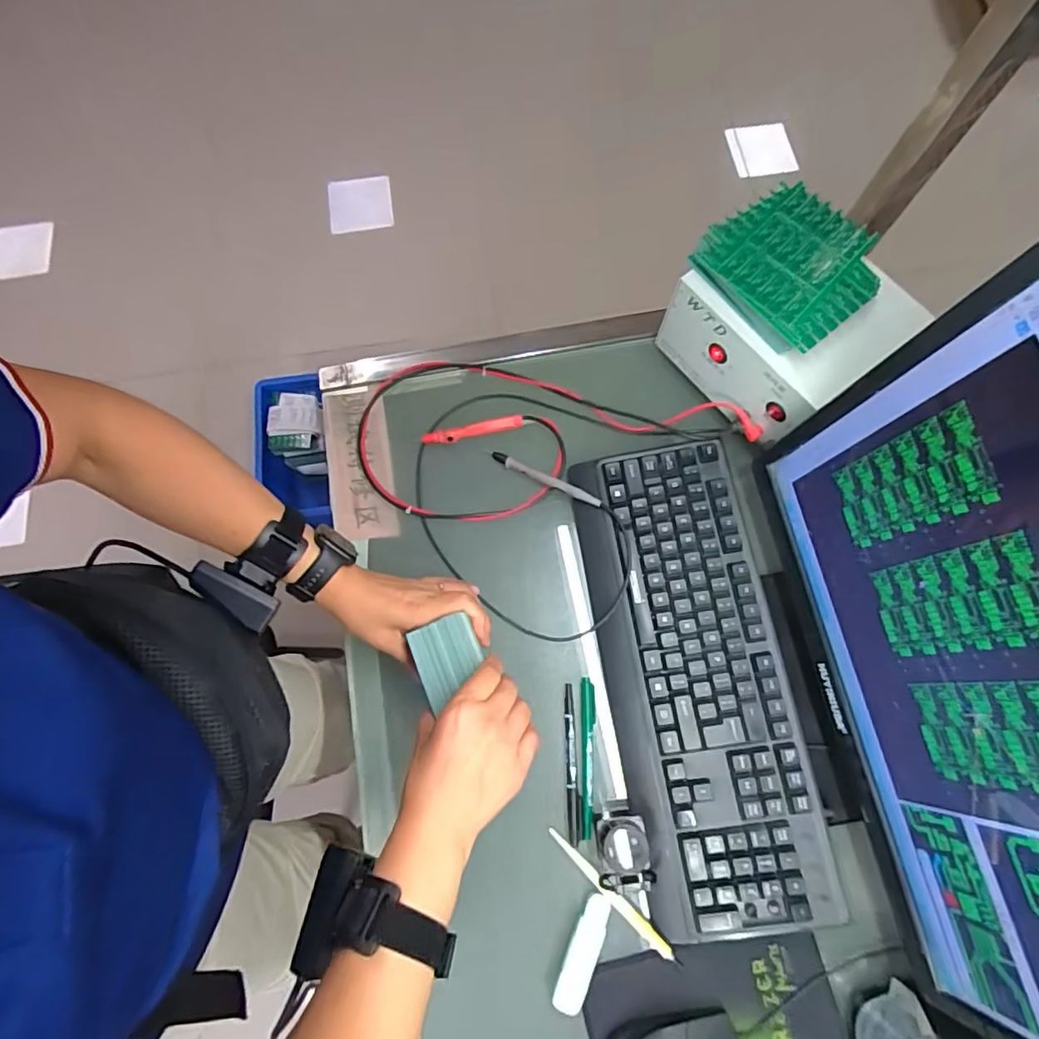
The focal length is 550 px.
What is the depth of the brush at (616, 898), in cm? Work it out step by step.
Opposite edges: (548, 831), (674, 960)
Actual span across the line of sight ~ 15.8 cm
Span in pixels = sqrt((674 - 548)**2 + (960 - 831)**2) = 180 px
Distance from the camera = focal length * actual span / span in pixels = 550 * 15.8 / 180 = 48.3 cm
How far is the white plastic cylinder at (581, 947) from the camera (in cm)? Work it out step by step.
Opposite edges: (602, 895), (562, 1014)
Actual span across the line of sight ~ 10.7 cm
Span in pixels = sqrt((602 - 562)**2 + (1014 - 895)**2) = 126 px
Distance from the camera = focal length * actual span / span in pixels = 550 * 10.7 / 126 = 46.7 cm
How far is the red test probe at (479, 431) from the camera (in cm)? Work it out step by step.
Opposite edges: (421, 442), (524, 420)
Actual span across the line of sight ~ 11.6 cm
Span in pixels = sqrt((524 - 421)**2 + (442 - 420)**2) = 105 px
Distance from the camera = focal length * actual span / span in pixels = 550 * 11.6 / 105 = 60.8 cm
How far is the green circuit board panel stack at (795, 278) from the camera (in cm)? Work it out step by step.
Opposite edges: (739, 211), (850, 318)
Actual span across the line of sight ~ 14.0 cm
Span in pixels = sqrt((850 - 739)**2 + (318 - 211)**2) = 154 px
Distance from the camera = focal length * actual span / span in pixels = 550 * 14.0 / 154 = 50.0 cm
